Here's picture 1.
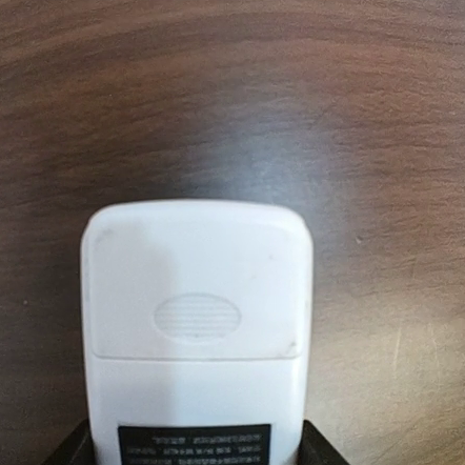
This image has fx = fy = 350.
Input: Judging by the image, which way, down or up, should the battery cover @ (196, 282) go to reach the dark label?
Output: down
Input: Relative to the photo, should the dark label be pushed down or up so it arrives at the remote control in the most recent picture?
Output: up
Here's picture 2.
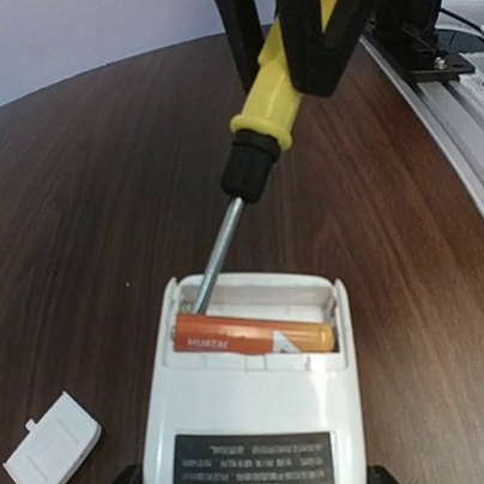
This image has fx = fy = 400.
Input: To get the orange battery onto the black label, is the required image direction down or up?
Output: down
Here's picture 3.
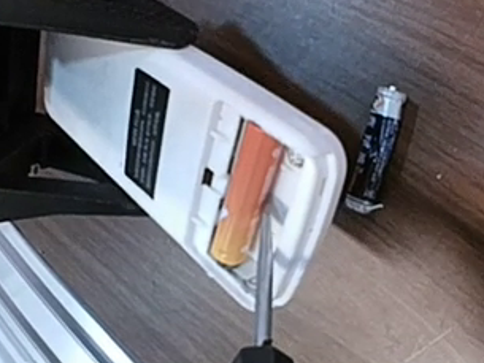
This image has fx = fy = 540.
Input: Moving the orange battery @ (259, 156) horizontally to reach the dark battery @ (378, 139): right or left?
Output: right
